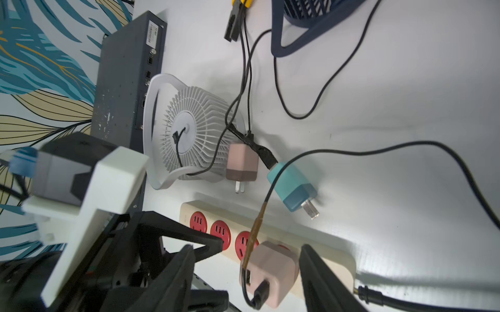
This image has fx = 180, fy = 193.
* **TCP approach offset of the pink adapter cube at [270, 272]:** 2.9 cm
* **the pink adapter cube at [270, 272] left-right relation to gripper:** right
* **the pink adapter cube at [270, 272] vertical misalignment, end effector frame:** 6.4 cm down
